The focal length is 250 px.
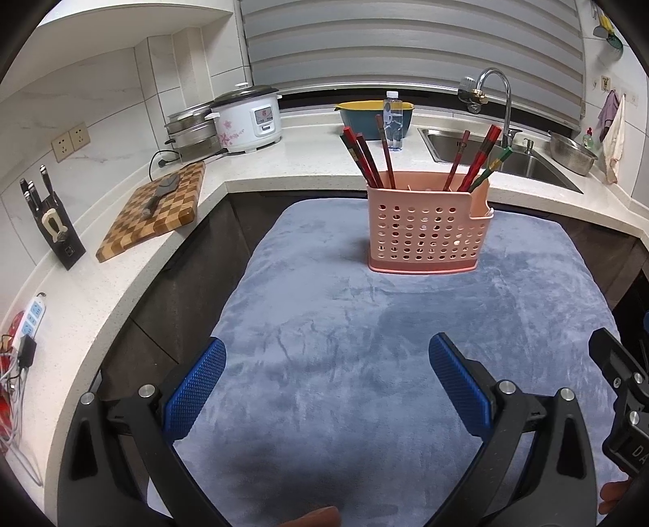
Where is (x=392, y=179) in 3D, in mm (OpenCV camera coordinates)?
(96, -118, 332)

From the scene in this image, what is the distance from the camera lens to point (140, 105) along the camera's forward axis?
2.349ft

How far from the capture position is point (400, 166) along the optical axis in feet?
1.857

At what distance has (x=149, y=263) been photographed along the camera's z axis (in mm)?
404

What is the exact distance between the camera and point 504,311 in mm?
287

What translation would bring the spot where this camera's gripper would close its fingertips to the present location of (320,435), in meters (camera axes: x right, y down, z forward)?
(-0.004, 0.145, 0.086)

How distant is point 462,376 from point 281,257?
0.388 m

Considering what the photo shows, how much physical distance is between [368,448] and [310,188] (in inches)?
21.56

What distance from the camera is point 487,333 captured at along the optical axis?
272 mm

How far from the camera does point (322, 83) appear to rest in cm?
90.1

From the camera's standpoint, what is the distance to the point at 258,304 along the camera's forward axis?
364mm

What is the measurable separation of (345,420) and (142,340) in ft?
1.407

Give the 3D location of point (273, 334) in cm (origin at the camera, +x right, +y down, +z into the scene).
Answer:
(-6.9, 9.6, 32.0)

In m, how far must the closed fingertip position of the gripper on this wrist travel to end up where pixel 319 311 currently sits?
0.213

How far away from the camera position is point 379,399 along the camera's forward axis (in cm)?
24.1

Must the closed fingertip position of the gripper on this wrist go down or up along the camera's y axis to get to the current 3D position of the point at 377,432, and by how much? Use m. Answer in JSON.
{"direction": "down", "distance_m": 0.142}

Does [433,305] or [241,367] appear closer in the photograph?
[241,367]

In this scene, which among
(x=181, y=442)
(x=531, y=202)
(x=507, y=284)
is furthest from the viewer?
(x=531, y=202)

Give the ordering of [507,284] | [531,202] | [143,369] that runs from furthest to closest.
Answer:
[531,202] → [143,369] → [507,284]

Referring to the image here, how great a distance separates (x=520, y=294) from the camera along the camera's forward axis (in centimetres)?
29.9

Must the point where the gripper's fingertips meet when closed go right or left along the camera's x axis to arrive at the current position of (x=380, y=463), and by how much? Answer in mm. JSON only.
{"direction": "right", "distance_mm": 56}

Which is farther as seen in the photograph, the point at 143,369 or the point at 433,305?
the point at 143,369

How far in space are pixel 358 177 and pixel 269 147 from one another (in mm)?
434

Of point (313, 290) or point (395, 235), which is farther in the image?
point (313, 290)

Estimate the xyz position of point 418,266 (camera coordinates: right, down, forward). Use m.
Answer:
(0.146, 0.005, 0.369)

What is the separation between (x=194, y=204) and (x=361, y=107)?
712mm

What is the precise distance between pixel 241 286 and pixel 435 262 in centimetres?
31.4
